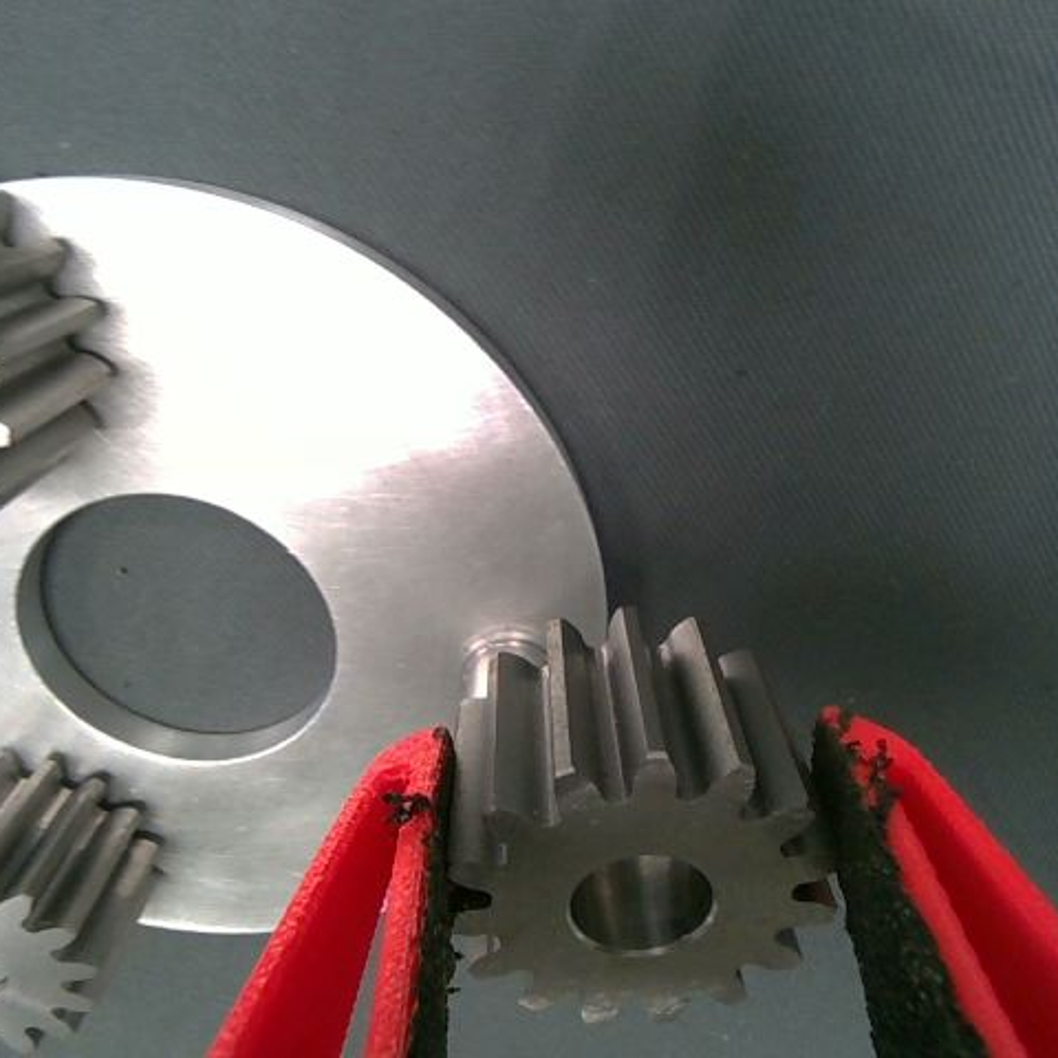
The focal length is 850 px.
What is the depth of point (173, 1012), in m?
0.18
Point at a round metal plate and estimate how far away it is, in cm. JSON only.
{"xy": [294, 391], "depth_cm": 11.8}
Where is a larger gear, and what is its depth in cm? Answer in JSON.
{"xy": [642, 838], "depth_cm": 8.2}
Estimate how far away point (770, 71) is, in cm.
10.9
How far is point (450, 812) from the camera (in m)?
0.09
